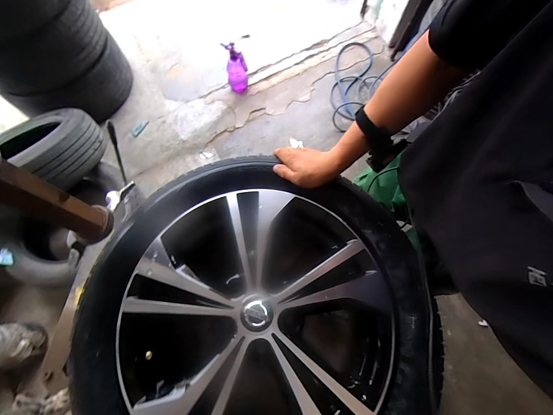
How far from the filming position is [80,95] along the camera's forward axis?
1.404 metres

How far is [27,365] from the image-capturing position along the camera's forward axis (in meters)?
1.097

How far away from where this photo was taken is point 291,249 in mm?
661

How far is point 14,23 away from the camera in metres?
1.045

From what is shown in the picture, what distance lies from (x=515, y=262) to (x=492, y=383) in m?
1.380

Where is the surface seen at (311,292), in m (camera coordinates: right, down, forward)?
(0.060, 0.145, 0.440)

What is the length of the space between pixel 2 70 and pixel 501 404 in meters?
2.599

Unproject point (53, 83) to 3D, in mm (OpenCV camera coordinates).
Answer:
(-1104, -615, 1284)

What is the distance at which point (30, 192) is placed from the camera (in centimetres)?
28.2

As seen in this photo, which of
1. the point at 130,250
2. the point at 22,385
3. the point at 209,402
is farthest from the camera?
the point at 22,385

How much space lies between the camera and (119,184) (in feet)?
4.093

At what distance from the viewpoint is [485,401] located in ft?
3.680

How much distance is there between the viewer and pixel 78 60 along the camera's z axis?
1301 mm

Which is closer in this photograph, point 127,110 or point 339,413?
point 339,413

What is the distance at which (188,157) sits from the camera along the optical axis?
1494 millimetres

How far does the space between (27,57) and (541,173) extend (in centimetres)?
174.1

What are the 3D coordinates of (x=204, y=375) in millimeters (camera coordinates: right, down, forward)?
(-110, 257, 398)

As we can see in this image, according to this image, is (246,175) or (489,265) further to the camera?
(246,175)

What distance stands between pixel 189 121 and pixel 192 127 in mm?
42

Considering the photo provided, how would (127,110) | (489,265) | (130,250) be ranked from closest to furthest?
(489,265)
(130,250)
(127,110)

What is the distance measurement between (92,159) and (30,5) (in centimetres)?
63.5

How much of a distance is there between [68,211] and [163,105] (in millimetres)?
1457

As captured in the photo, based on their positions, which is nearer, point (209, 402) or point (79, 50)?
point (209, 402)
